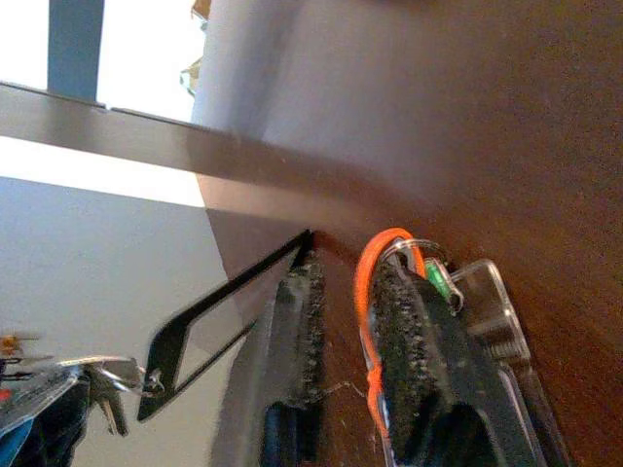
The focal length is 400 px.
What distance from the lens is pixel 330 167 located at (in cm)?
19.6

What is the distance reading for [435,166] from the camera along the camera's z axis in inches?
5.02

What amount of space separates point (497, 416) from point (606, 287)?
0.04 meters

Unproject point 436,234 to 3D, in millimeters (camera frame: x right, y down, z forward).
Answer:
(39, 3, 123)

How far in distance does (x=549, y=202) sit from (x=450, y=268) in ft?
0.11

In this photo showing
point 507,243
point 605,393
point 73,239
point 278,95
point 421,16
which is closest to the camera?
point 605,393

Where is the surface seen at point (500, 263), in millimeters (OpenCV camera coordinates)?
(50, 10, 103)

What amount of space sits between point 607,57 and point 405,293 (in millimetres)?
67

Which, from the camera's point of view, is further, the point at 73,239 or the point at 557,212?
the point at 73,239

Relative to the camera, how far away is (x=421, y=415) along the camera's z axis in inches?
2.70

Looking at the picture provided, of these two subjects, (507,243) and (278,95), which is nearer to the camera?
(507,243)

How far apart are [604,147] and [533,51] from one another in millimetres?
34

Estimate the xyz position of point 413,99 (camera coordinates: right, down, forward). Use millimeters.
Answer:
(37, -46, 143)

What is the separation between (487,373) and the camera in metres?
0.07

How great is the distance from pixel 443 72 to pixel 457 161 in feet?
0.11

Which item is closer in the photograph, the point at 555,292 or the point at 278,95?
the point at 555,292

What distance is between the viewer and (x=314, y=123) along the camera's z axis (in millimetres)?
219

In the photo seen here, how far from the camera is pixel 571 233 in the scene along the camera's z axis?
8.8cm

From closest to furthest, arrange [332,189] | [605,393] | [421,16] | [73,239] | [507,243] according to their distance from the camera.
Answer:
[605,393] → [507,243] → [421,16] → [332,189] → [73,239]

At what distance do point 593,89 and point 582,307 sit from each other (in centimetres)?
4.8

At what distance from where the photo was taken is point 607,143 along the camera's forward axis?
83 millimetres

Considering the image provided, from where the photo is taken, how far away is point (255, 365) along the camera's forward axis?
71mm

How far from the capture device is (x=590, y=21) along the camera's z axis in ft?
0.29
